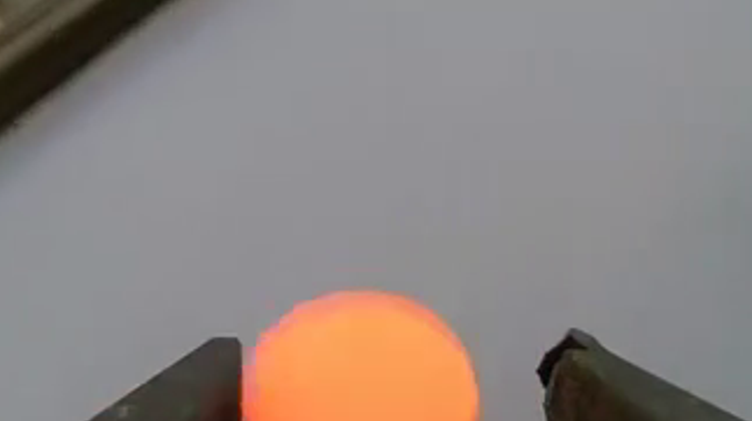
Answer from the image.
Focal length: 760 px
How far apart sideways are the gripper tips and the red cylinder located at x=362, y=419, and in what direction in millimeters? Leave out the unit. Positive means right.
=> -4
